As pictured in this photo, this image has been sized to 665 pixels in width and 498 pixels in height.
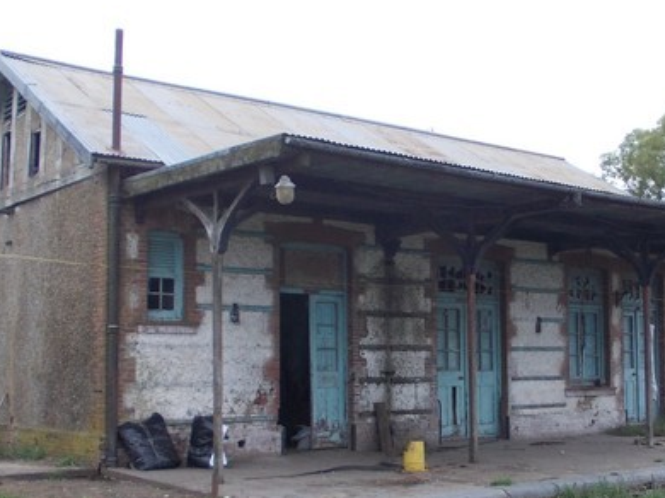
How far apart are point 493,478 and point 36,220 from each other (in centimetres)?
769

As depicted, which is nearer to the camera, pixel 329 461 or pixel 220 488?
pixel 220 488

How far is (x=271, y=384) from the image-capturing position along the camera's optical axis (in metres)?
12.8

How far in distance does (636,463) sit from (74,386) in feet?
24.4

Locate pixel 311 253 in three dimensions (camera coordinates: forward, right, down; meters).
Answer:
(13.53, -0.30, 0.07)

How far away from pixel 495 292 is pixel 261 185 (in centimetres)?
733

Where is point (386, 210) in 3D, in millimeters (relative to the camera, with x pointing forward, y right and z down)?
(13596, 776, -544)

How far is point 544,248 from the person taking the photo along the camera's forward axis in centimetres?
1640

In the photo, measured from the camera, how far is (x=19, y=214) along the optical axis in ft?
48.7

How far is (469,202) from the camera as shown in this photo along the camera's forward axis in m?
12.3

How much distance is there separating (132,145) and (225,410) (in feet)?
11.9

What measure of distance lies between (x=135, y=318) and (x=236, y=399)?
170cm

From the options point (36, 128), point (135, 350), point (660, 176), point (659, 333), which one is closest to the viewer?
point (135, 350)

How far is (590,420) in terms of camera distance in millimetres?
16707

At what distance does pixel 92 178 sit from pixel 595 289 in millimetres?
9520

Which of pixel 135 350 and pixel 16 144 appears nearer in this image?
pixel 135 350

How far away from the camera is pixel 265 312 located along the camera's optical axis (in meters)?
12.9

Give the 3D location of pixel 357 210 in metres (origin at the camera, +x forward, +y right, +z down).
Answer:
(13.72, 0.36, -0.55)

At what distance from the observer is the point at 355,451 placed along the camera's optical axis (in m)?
13.3

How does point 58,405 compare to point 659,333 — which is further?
point 659,333

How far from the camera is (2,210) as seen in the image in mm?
15362

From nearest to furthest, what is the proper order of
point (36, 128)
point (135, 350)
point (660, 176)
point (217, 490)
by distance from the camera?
point (217, 490) → point (135, 350) → point (36, 128) → point (660, 176)

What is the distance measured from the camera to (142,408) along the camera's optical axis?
464 inches
